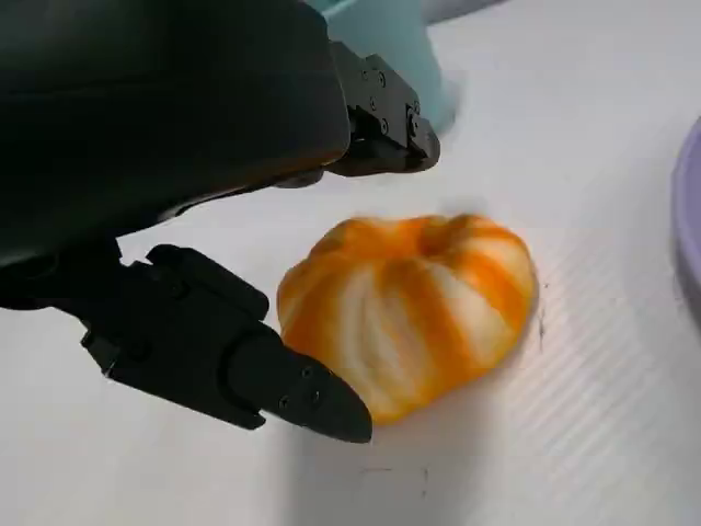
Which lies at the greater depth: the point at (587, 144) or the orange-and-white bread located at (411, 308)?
The point at (587, 144)
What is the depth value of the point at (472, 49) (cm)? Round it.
About 33 centimeters
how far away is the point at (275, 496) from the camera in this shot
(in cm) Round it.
About 17 centimeters
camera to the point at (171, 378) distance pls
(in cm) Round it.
About 8 centimeters
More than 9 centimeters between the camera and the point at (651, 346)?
Yes
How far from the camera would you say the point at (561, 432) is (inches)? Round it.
About 5 inches
